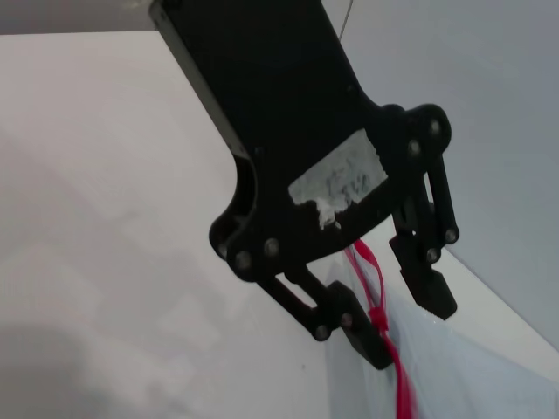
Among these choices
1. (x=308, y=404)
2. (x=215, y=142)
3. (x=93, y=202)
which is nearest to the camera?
(x=308, y=404)

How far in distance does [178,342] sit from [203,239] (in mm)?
105

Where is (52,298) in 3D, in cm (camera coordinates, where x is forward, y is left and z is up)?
(36.8, 16.0, -6.1)

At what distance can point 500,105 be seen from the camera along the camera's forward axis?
17.45 inches

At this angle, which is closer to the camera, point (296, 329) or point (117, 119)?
point (296, 329)

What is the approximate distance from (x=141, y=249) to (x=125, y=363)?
104mm

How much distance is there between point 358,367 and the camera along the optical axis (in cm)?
38.2

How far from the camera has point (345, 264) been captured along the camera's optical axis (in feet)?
1.53

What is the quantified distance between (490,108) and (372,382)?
9.78 inches

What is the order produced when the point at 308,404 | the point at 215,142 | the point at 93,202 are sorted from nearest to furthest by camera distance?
the point at 308,404
the point at 93,202
the point at 215,142

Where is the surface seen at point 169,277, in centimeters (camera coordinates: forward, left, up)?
(40.6, 8.9, -5.1)

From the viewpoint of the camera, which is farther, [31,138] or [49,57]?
[49,57]

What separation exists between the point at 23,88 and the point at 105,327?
1.060 ft

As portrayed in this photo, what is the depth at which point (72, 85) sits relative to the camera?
58.2 centimetres

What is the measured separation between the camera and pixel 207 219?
1.530 ft

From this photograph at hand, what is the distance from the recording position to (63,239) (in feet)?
1.35

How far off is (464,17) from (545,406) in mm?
318

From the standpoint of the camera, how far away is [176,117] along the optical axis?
22.92 inches

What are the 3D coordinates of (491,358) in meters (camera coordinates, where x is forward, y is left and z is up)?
(0.416, -0.160, -0.115)

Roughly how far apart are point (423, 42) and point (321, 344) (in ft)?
0.97

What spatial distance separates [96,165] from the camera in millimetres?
488

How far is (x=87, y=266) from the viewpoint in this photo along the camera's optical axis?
1.300 feet

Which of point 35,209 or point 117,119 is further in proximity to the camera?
point 117,119
